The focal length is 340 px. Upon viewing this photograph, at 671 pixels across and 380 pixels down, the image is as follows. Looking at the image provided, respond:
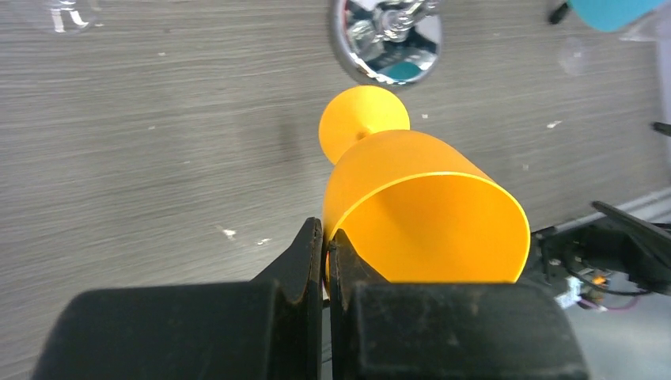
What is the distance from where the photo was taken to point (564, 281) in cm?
52.2

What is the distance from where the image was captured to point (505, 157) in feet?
1.60

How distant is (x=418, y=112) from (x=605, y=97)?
370 mm

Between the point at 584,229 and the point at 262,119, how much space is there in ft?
1.68

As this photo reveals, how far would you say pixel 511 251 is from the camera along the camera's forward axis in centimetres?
14.2

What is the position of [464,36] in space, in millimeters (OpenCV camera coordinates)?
(174, -210, 460)

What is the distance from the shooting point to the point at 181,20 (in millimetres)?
338

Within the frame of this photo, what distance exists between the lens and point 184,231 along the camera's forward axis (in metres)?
0.34

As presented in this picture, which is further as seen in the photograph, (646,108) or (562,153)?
(646,108)

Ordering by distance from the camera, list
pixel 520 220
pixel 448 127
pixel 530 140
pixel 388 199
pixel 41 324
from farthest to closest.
pixel 530 140
pixel 448 127
pixel 41 324
pixel 388 199
pixel 520 220

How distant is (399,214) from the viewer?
19.2 cm

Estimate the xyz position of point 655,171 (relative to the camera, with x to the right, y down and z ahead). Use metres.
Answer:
(0.580, -0.036, 0.613)

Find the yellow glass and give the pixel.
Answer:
(419,214)

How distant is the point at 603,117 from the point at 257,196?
0.58 m

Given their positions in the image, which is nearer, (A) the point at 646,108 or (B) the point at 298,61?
(B) the point at 298,61

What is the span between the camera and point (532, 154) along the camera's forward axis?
506 mm

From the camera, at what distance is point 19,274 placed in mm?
295

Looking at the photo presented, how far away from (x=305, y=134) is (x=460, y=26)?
26.8cm
